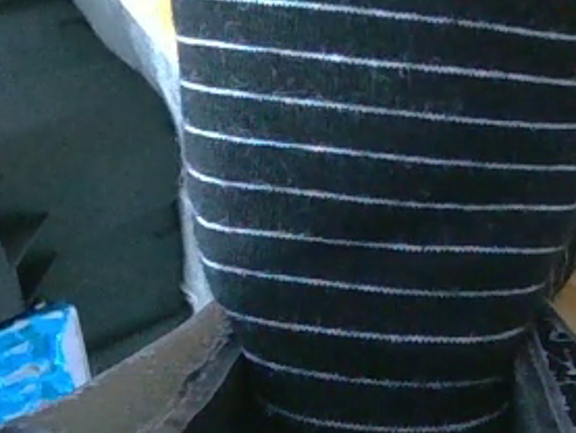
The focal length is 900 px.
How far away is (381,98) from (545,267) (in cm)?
2.8

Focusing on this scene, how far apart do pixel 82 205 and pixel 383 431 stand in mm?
330

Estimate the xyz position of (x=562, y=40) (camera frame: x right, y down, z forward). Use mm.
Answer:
(30, -19, 93)

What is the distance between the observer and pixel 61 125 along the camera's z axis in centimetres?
39.2

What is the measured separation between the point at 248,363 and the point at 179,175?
325 millimetres

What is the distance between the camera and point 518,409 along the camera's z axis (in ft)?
0.281

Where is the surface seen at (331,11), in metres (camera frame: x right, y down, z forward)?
(0.005, -0.021, 0.092)

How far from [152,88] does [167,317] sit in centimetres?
13.0

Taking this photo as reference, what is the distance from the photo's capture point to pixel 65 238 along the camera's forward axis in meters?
0.393

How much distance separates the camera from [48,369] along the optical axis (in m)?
0.409

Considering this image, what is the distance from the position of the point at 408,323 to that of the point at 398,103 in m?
0.024

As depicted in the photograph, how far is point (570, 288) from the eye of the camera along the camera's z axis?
7.69 inches

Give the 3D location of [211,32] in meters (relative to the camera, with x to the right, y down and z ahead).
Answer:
(-0.008, -0.020, 0.098)

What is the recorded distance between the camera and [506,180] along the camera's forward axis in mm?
95

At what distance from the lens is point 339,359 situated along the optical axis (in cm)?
10.0

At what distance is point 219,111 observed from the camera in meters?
0.099

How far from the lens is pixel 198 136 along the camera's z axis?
103 mm

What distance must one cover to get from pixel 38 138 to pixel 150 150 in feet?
0.154
